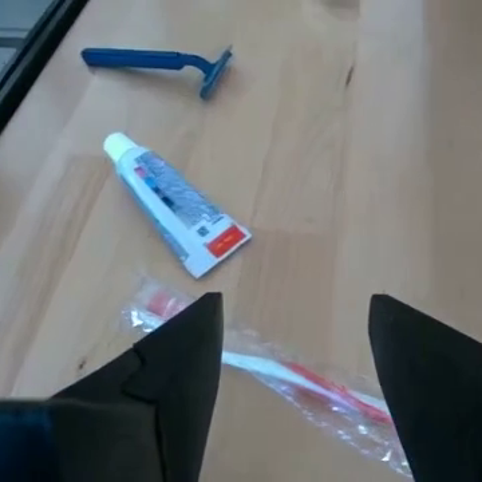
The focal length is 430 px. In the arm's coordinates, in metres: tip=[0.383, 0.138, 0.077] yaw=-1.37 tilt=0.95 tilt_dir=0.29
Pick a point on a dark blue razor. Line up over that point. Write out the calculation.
Dark blue razor: pixel (99, 58)
Going straight down, the gripper lands at: (311, 395)
Gap right in the image ≈ -0.138 m
Gap up in the image ≈ 0.236 m
Image right, in the arm's axes = (cos(yaw), sin(yaw)) = (cos(-1.37), sin(-1.37)) = (0.199, -0.980)
Image up, in the arm's axes = (-sin(yaw), cos(yaw)) = (0.980, 0.199)
Move = gap right × image right + gap up × image up = -0.138 × (0.199, -0.980) + 0.236 × (0.980, 0.199) = (0.204, 0.182) m
New position = tip + move = (0.383, 0.138) + (0.204, 0.182) = (0.587, 0.320) m
Distance to move = √(0.204² + 0.182²) = 0.273 m
Lined up before the move (within 0.02 m)? 0.273 ≥ 0.02, so no
